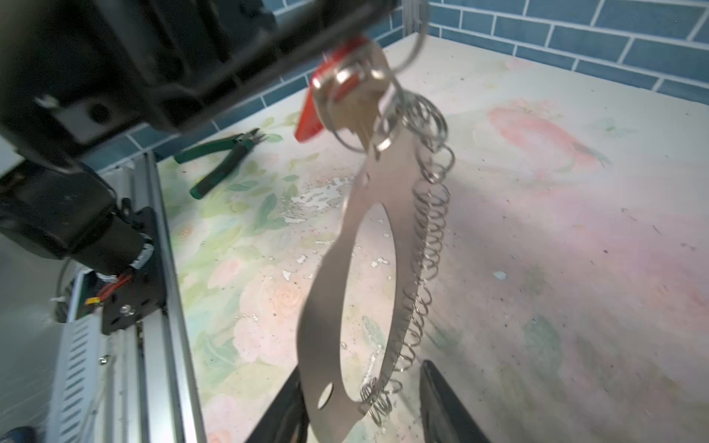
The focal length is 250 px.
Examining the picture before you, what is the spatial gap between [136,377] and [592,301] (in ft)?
1.509

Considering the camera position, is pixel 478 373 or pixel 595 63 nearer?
pixel 478 373

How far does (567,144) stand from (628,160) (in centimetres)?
6.7

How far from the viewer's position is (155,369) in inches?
10.40

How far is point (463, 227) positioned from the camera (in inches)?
11.78

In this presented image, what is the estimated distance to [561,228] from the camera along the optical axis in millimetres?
277

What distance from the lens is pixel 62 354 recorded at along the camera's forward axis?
29.2 cm

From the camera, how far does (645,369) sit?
0.195m

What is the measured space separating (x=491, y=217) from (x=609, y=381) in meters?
0.167

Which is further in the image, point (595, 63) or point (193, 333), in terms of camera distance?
point (595, 63)

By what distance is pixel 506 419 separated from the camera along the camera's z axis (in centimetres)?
19.2

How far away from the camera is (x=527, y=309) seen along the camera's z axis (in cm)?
23.5

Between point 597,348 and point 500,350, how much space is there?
0.076 metres

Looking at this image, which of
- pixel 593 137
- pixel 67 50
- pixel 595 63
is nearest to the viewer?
pixel 67 50

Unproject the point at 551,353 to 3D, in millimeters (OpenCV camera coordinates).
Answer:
(164, 98, 211)

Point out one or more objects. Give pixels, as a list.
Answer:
- key ring [343,95]

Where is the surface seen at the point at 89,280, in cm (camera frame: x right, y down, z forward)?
(-37.8, 6.6, 35.0)

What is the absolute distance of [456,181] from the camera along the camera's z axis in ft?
1.125
